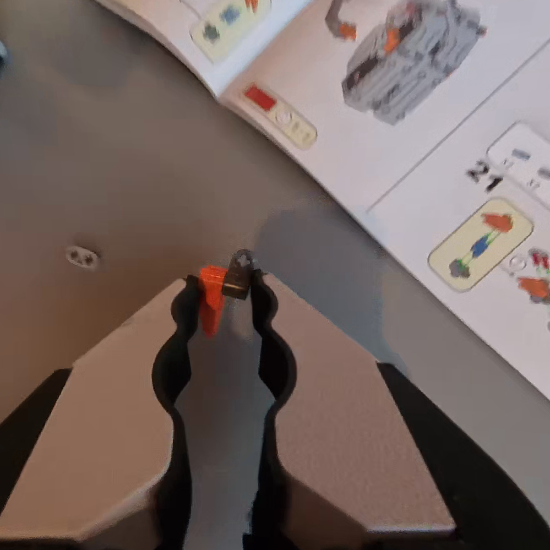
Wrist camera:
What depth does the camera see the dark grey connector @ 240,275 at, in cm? Estimated at 14.3 cm.
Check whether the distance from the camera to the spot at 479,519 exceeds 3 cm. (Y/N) Y
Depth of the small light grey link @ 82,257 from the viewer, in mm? That's 186 mm.
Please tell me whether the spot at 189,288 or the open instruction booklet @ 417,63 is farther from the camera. The open instruction booklet @ 417,63, it's more distant.
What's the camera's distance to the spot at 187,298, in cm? Depth: 12.4 cm.
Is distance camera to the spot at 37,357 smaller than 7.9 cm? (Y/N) N
